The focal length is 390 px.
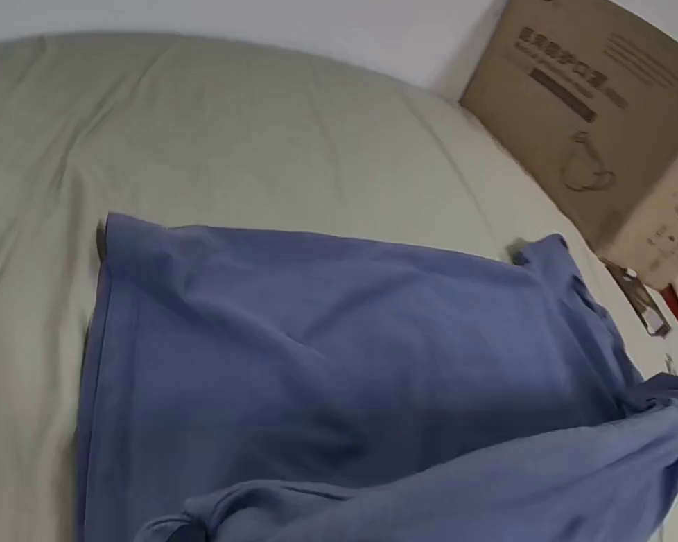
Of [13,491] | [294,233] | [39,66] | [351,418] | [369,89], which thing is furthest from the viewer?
[369,89]

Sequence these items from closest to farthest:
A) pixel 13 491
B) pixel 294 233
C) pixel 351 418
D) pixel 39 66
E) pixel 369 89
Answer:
pixel 13 491 → pixel 351 418 → pixel 294 233 → pixel 39 66 → pixel 369 89

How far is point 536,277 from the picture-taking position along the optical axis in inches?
17.74

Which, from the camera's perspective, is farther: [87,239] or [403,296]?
[403,296]

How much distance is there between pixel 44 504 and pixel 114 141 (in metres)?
0.344

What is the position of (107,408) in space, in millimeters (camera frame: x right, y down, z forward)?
(-116, 68, 167)

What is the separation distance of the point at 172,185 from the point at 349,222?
162 mm

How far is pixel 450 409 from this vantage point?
260 mm

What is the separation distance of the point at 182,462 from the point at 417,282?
0.816 feet

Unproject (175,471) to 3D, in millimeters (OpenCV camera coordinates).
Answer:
(-76, 96, 160)

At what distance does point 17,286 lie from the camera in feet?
0.633

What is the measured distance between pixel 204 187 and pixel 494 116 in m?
0.928

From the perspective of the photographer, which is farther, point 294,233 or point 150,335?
point 294,233

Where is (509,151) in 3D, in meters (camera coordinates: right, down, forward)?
(0.441, -0.311, 0.951)

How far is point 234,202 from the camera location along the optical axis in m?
0.331

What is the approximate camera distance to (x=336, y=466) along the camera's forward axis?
0.197 metres

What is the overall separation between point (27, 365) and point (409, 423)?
0.764ft

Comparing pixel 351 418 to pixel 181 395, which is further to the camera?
pixel 351 418

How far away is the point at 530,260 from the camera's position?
477 mm

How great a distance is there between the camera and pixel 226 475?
0.556 ft

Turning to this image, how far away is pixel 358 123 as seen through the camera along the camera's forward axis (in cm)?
59.4

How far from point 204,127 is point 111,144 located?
0.364 feet

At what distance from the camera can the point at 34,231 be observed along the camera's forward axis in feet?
0.752
